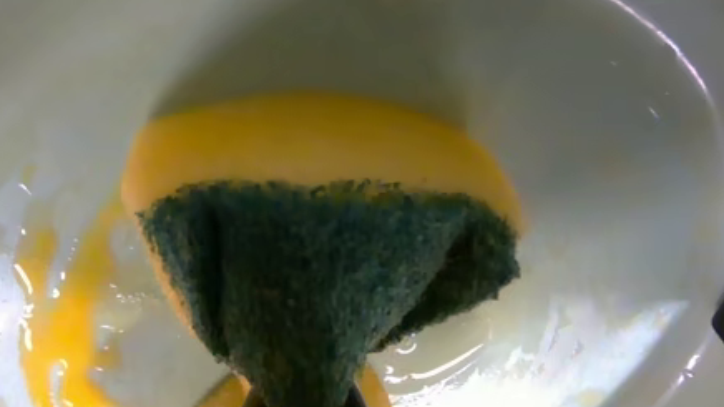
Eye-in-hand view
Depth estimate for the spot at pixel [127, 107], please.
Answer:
approx. 7.9cm
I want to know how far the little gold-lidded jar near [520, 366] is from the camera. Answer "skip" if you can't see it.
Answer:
skip
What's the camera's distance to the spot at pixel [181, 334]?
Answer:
approx. 10.2cm
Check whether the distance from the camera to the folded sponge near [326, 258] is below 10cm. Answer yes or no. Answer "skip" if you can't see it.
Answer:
yes
